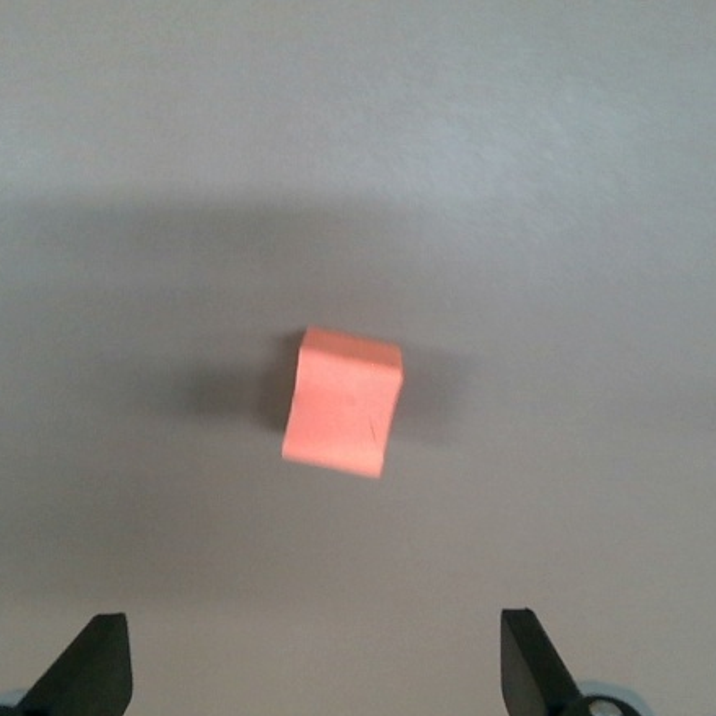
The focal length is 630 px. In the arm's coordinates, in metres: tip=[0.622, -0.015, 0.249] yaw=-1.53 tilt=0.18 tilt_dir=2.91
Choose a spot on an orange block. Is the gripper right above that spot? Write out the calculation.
Orange block: pixel (343, 402)
Where the gripper would land: (352, 396)
Gap right in the picture ≈ -0.005 m
Gap up in the picture ≈ -0.004 m
Picture right, in the arm's axes = (cos(yaw), sin(yaw)) = (cos(-1.53), sin(-1.53)) = (0.041, -0.999)
Picture up, in the arm's axes = (-sin(yaw), cos(yaw)) = (0.999, 0.041)
Move = gap right × picture right + gap up × picture up = -0.005 × (0.041, -0.999) + (-0.004) × (0.999, 0.041) = (-0.004, 0.005) m
New position = tip + move = (0.622, -0.015) + (-0.004, 0.005) = (0.618, -0.010) m
Length of the move = √((-0.004)² + 0.005²) = 0.006 m
Lined up (within 0.02 m)? 0.006 < 0.02, so yes
